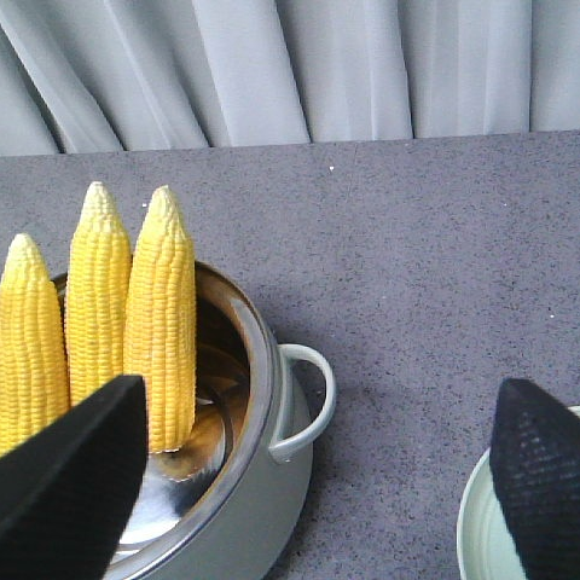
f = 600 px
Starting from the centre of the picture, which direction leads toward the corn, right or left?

left

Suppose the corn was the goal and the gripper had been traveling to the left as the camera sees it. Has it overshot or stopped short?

stopped short

